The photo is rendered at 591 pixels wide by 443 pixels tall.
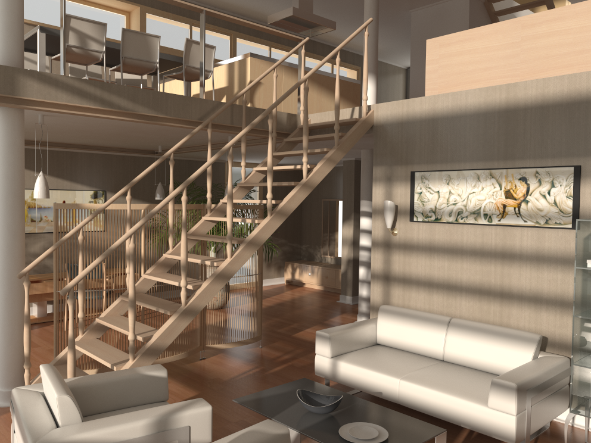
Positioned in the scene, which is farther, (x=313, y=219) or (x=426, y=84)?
(x=313, y=219)

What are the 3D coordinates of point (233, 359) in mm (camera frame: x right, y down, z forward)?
(-654, 1465, 5615)

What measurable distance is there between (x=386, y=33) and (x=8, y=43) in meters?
8.02

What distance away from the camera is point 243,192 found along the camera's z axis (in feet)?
18.1

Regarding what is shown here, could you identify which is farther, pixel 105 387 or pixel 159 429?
pixel 105 387

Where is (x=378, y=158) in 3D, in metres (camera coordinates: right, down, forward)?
(0.85, -0.65, 5.42)

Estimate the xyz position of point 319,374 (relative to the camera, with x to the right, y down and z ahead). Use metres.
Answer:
(0.21, 1.32, 4.53)

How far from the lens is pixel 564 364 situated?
3792 millimetres

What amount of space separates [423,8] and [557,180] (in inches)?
240

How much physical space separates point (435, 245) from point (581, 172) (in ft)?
4.62

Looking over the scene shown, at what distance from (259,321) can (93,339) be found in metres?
2.03

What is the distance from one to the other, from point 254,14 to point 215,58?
3.73 ft

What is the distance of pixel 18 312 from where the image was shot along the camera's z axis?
14.2 ft

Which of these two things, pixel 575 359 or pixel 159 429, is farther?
pixel 575 359

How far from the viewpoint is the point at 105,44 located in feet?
18.0

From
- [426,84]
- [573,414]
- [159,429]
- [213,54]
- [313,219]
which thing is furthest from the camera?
[313,219]

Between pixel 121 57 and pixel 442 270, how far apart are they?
397 cm

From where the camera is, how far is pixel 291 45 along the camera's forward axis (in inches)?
422

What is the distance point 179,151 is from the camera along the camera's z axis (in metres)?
8.14

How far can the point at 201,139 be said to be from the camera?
6956 millimetres

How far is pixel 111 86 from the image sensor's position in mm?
4648

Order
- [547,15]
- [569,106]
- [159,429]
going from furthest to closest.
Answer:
[547,15], [569,106], [159,429]

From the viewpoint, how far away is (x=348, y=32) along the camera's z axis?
1065 centimetres
